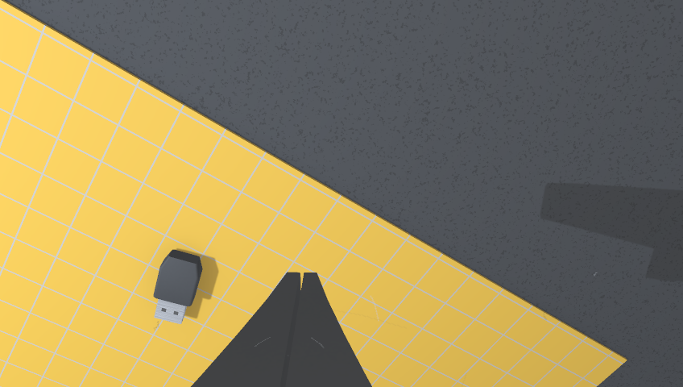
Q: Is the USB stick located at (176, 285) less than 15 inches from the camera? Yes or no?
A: Yes
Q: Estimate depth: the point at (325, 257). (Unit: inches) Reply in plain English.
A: The camera is 8.3 inches from the point at (325, 257).
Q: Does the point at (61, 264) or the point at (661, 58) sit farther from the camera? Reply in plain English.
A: I'd go with the point at (61, 264).
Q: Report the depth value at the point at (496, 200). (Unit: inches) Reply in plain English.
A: 8.0 inches from the camera.
